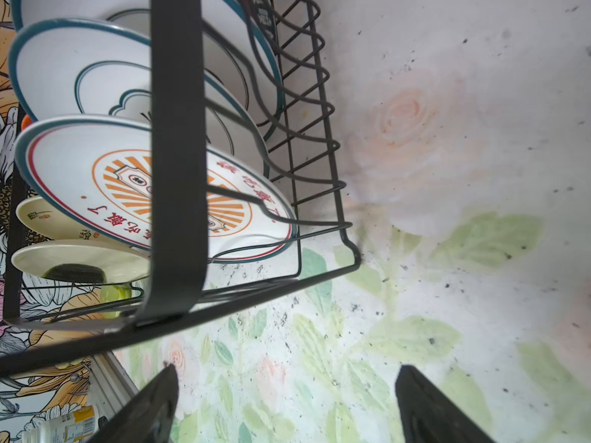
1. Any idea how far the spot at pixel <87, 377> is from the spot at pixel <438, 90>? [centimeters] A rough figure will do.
Around 80 centimeters.
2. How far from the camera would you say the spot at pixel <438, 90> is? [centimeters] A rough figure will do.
It's 17 centimeters away.
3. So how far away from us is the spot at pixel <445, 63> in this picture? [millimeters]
About 170 millimeters from the camera.
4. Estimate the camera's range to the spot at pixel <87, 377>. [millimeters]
About 547 millimeters.
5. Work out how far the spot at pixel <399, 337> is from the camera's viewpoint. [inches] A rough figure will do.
It's roughly 7 inches from the lens.
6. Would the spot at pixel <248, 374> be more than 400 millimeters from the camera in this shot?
no
